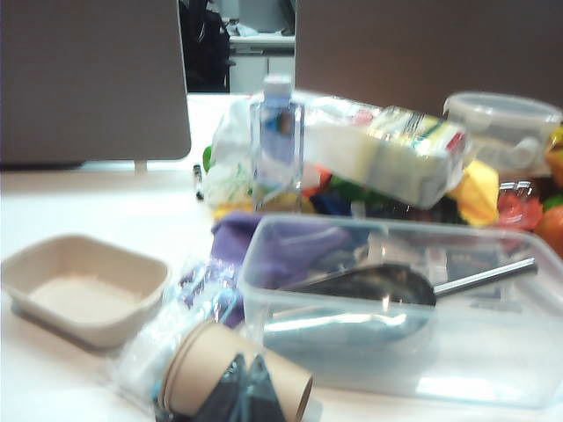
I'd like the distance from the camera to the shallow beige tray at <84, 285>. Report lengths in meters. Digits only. 0.471
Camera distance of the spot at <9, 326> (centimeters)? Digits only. 41.0
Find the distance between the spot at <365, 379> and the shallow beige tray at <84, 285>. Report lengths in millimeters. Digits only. 336
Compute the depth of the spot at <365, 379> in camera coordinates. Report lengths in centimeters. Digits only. 34.9
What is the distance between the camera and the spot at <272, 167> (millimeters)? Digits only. 483
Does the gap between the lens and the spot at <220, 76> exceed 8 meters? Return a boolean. false
